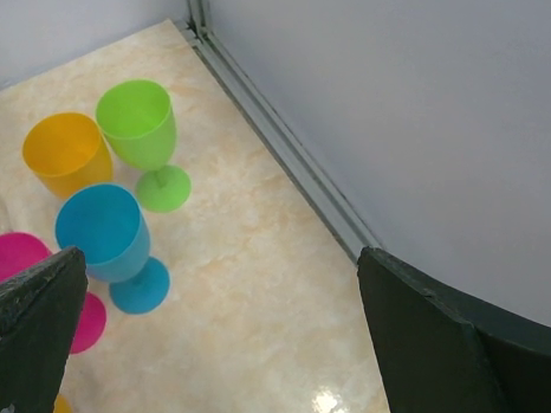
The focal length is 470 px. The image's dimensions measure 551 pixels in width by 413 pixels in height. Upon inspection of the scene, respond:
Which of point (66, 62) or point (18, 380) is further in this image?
point (66, 62)

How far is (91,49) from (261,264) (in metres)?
0.490

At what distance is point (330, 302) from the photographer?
21.73 inches

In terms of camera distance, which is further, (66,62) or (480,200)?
(66,62)

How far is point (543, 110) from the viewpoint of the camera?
33.5 cm

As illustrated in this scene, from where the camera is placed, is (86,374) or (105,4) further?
(105,4)

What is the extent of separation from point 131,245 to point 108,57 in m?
0.472

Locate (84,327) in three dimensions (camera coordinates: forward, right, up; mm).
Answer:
(531, -225, -142)

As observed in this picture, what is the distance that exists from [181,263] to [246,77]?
1.131 ft

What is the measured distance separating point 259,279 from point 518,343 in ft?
1.626

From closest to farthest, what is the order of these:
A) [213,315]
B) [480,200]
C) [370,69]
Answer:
[480,200] → [370,69] → [213,315]

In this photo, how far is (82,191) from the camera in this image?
1.415 ft

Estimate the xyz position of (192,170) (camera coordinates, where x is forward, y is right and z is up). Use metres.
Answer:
(0.640, -0.117, 0.050)

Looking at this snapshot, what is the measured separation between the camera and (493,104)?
370mm

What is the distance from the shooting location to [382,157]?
54.1cm

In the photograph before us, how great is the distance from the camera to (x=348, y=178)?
641 mm

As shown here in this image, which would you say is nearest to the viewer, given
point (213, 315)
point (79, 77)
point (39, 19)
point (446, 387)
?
point (446, 387)

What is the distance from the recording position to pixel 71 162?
20.68 inches

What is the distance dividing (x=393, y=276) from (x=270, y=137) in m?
0.575

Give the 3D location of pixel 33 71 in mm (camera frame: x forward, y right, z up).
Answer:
(733, -403, 225)

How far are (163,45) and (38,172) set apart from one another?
39.9 centimetres

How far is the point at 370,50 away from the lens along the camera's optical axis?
1.535ft

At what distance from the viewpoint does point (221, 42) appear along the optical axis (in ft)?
2.668
